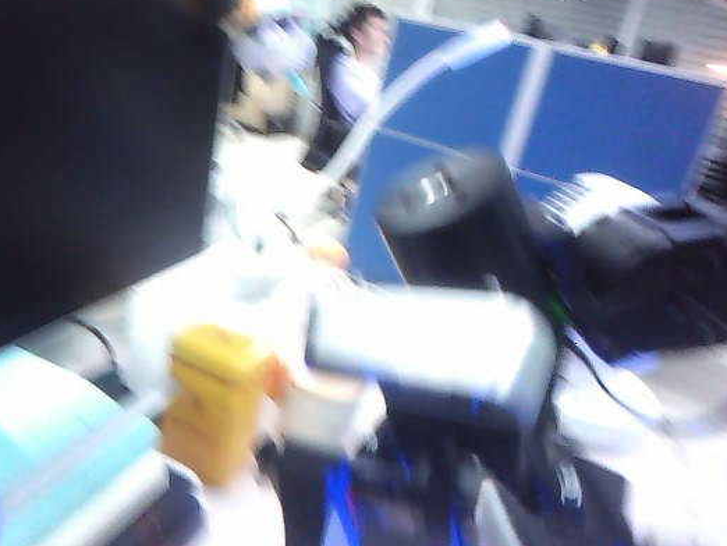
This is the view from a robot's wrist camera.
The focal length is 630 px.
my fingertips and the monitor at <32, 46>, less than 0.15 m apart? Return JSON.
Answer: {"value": false}
